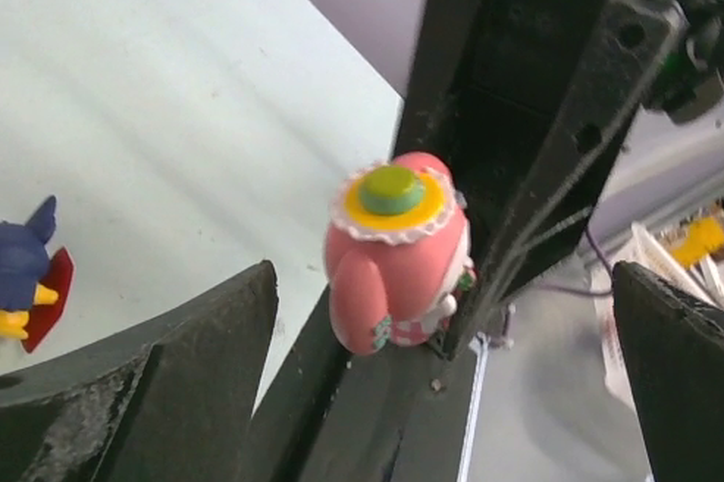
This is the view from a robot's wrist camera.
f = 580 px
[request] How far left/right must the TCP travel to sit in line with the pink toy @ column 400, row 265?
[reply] 0.4 inches to the left
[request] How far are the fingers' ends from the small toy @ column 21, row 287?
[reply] 8.1 inches
